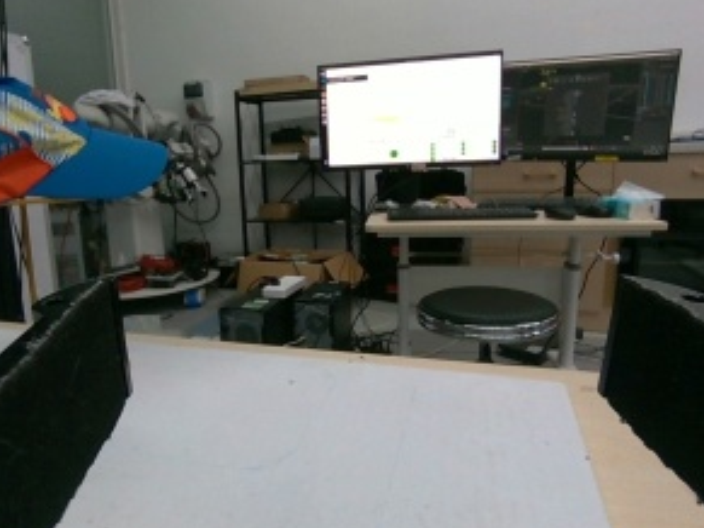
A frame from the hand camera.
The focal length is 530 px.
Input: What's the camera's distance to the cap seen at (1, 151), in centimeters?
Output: 37.4
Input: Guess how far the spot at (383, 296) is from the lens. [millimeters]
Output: 3032
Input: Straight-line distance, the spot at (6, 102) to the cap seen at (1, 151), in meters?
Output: 0.037
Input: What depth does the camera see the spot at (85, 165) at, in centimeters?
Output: 42.0
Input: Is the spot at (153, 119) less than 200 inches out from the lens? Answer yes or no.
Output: Yes
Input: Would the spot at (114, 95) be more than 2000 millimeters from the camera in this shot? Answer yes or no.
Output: Yes
